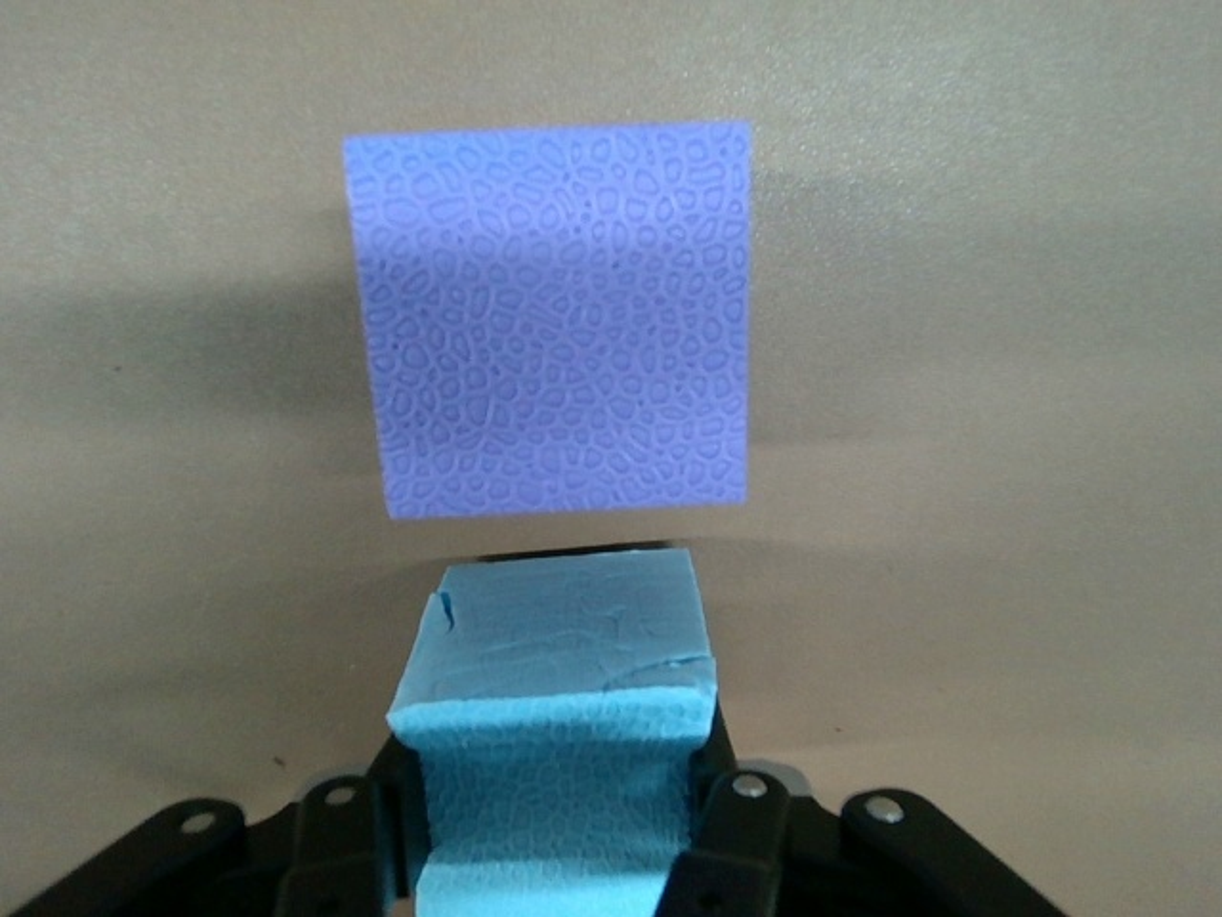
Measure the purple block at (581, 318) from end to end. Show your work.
Actual size: about 5.8 cm
Opposite edges: (365, 328), (745, 311)
Size in pixels = sqrt((745 - 365)^2 + (328 - 311)^2) = 380 px
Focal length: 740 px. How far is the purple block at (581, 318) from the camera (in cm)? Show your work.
Depth = focal length * actual size / size in pixels = 740 * 5.8 / 380 = 11.3 cm
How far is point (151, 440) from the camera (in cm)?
17.8
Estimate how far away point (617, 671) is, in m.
0.136
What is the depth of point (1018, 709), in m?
0.207
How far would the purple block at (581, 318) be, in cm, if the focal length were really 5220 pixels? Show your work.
Depth = focal length * actual size / size in pixels = 5220 * 5.8 / 380 = 79.7 cm
